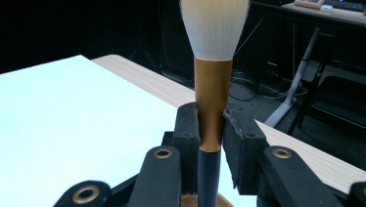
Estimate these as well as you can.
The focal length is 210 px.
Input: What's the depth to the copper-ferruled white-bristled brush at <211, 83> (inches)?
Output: ~3.3 inches.
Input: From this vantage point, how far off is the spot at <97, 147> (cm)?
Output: ~31.6 centimeters.
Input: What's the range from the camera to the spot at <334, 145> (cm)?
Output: ~128.7 centimeters.
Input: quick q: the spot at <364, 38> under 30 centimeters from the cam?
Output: No.
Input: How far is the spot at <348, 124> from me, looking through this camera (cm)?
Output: ~81.0 centimeters.
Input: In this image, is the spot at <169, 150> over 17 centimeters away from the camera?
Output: No.
